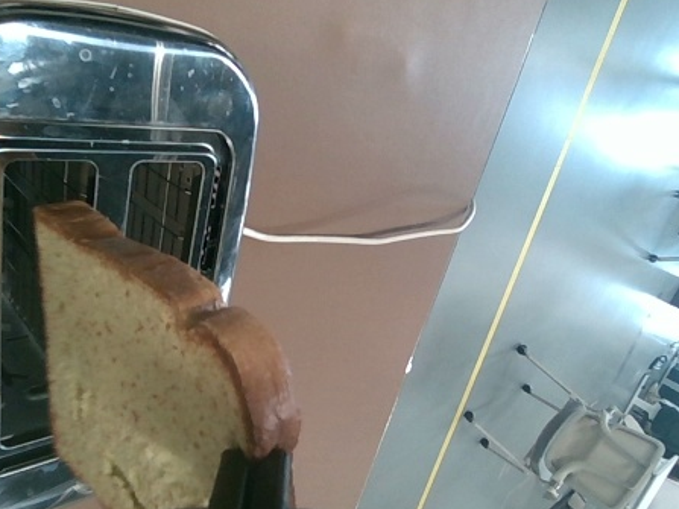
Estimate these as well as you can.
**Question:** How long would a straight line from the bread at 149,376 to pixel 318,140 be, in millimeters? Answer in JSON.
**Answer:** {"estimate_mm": 431}

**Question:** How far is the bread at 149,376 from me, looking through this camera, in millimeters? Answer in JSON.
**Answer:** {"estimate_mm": 174}

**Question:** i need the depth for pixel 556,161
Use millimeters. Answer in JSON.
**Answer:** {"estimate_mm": 2915}

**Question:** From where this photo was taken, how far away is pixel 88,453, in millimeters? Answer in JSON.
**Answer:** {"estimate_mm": 215}

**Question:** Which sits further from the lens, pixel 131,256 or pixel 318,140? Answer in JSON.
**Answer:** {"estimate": "pixel 318,140"}

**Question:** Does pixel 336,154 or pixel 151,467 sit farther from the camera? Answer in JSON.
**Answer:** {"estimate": "pixel 336,154"}

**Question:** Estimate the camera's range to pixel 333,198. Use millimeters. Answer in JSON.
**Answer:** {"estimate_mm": 626}

